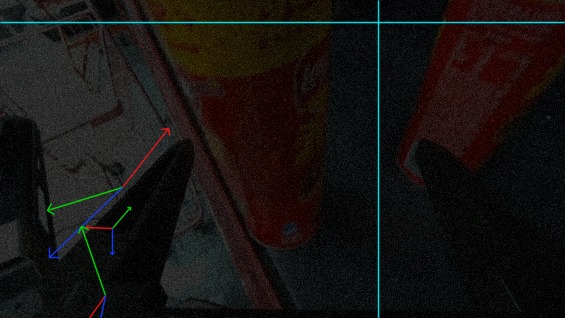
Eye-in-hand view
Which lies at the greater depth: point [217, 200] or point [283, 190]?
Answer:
I'd go with point [217, 200].
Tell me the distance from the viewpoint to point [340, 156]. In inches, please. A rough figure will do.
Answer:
I'd estimate 11 in.
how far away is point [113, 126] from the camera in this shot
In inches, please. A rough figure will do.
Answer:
29 in, roughly.
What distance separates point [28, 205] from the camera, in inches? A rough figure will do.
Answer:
I'd estimate 14 in.
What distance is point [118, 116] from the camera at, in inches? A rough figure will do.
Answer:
27 in from the camera.
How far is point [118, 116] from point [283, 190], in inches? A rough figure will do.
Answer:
Approximately 26 in.
